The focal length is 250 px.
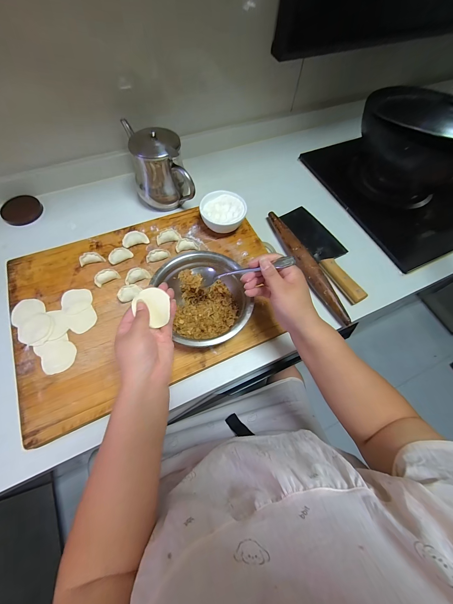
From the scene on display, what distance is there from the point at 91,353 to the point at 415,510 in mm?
448

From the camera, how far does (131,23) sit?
506mm

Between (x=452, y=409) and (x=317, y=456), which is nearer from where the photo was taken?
(x=317, y=456)

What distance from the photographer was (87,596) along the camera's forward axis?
8.70 inches

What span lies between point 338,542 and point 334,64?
4.448 feet

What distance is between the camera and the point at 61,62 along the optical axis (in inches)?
18.71

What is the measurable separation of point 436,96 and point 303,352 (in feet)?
1.855

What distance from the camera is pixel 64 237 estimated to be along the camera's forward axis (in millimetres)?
561

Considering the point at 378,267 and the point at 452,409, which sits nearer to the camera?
the point at 378,267

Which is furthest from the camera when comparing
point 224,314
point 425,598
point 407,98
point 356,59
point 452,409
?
point 452,409

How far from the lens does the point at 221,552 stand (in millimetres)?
223

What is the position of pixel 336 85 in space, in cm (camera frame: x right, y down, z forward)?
(43.0, -84.6, 96.2)

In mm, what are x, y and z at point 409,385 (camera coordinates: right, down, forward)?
(1047, 480, 1411)

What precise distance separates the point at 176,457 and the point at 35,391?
35.2cm

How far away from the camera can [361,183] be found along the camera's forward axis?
0.683m

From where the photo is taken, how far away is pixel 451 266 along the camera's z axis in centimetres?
62.6

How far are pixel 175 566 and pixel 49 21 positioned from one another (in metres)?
0.810

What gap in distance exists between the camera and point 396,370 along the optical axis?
144.3cm

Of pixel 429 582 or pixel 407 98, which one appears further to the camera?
pixel 407 98

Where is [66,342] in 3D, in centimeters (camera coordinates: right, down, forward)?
(-27.4, 6.9, 42.1)

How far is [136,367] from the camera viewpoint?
0.290 meters

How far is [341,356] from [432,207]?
90.9cm

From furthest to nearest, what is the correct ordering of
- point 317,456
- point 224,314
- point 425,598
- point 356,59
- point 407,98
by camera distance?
point 356,59, point 407,98, point 224,314, point 317,456, point 425,598
